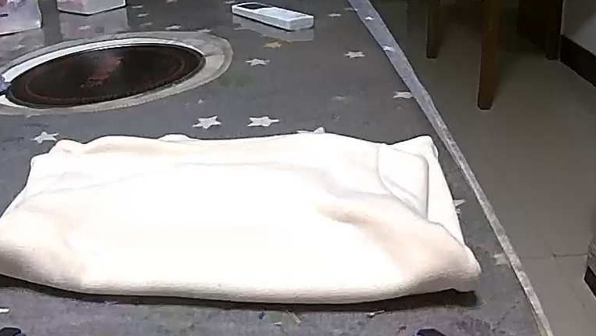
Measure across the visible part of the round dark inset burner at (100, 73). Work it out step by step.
Actual span ≈ 23.9 cm
Edges: (8, 89), (203, 57)
Apparent span = √((203 − 8)² + (89 − 57)²) = 198 px
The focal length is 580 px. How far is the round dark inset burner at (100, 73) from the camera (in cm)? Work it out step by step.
Depth = focal length × actual span ÷ apparent span = 580 × 23.9 ÷ 198 = 70.0 cm
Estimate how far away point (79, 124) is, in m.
0.514
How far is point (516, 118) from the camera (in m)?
2.122
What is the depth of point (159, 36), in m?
0.794
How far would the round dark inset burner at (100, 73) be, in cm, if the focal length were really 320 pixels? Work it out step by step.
Depth = focal length × actual span ÷ apparent span = 320 × 23.9 ÷ 198 = 38.6 cm
